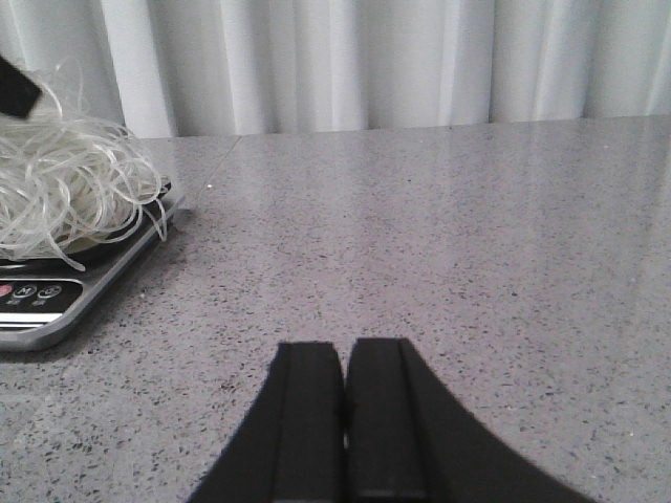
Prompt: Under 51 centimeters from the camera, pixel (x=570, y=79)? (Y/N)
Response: N

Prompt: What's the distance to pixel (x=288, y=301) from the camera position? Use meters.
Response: Depth: 0.316 meters.

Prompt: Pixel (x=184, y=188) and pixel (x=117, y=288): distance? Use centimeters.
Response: My estimate is 19.4 centimeters.

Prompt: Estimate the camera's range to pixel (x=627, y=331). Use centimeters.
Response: Somewhere near 27.5 centimeters.

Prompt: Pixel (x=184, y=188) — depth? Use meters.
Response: Close to 0.511 meters.

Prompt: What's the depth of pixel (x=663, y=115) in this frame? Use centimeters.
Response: About 67.9 centimeters from the camera.

